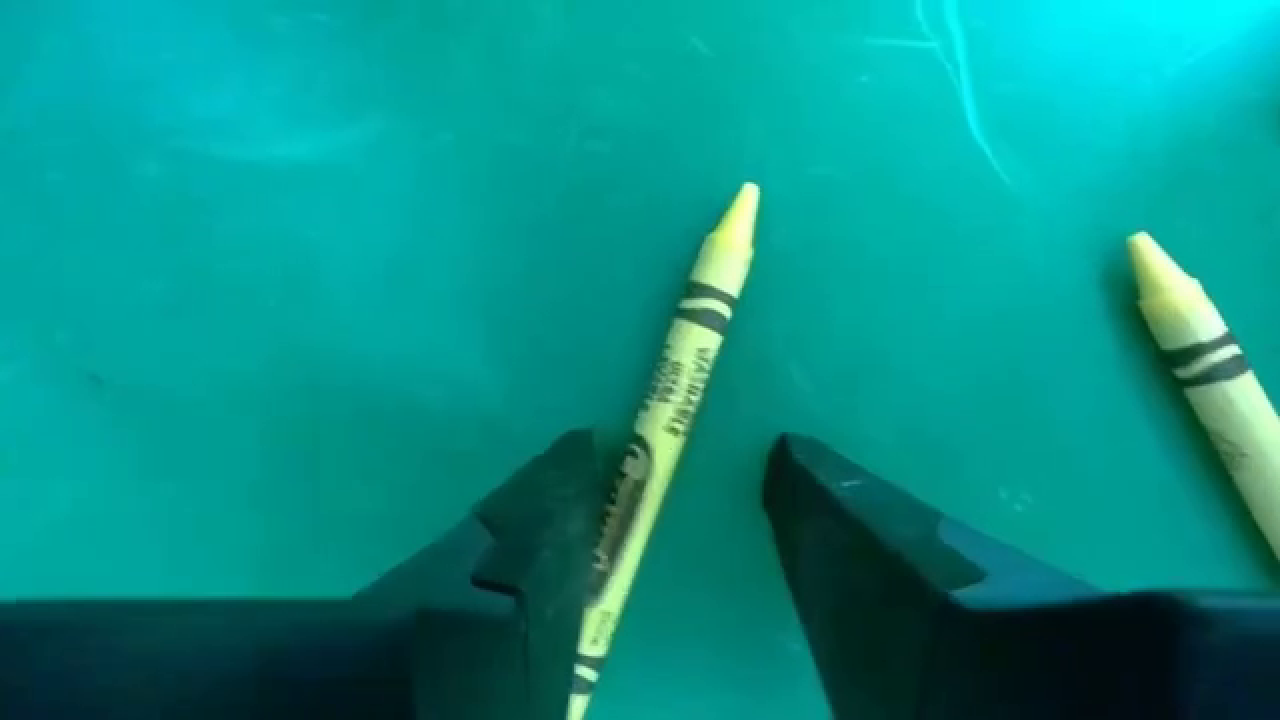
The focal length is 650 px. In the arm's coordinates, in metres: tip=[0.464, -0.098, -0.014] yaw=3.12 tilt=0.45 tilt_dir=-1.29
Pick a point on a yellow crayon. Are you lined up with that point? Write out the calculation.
Yellow crayon: at (681, 381)
Where the gripper would land: (697, 466)
Gap right in the picture ≈ -0.001 m
Gap up in the picture ≈ 0.014 m
Picture right, in the arm's axes = (cos(yaw), sin(yaw)) = (cos(3.12), sin(3.12)) = (-1.000, 0.022)
Picture up, in the arm's axes = (-sin(yaw), cos(yaw)) = (-0.022, -1.000)
Move = gap right × picture right + gap up × picture up = -0.001 × (-1.000, 0.022) + 0.014 × (-0.022, -1.000) = (0.001, -0.014) m
Goal = tip + move = (0.464, -0.098) + (0.001, -0.014) = (0.465, -0.112) m
Length of the move = √(0.001² + (-0.014)²) = 0.014 m
Lined up (within 0.02 m)? 0.014 < 0.02, so yes
